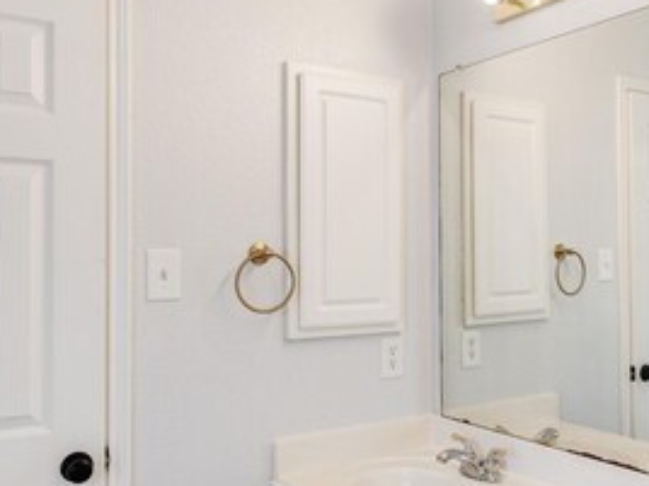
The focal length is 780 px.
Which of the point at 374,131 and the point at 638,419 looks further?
the point at 374,131

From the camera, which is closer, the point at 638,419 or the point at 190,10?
the point at 638,419

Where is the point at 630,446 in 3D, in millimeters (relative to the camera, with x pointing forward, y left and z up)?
(1639, -682, -453)

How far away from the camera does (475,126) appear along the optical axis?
6.96 ft

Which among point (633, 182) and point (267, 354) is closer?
point (633, 182)

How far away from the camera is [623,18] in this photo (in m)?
1.67

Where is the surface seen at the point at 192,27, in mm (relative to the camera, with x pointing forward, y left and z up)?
(1954, 307, 522)

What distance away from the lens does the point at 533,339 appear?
1.94 meters

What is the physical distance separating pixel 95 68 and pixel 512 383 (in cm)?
127

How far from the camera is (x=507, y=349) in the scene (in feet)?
6.63

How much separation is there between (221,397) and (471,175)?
0.89m

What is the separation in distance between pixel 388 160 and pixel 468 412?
29.2 inches

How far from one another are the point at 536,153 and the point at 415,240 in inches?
18.2

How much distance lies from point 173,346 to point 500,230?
88cm

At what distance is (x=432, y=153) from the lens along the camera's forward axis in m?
2.27

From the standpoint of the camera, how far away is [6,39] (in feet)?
5.74

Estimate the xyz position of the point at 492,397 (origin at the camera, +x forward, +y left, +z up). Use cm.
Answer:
(206, -46, -42)

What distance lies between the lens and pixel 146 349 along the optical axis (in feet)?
6.16

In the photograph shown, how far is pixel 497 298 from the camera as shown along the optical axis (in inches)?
81.1

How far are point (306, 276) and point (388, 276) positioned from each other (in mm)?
254

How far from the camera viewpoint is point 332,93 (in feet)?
6.91
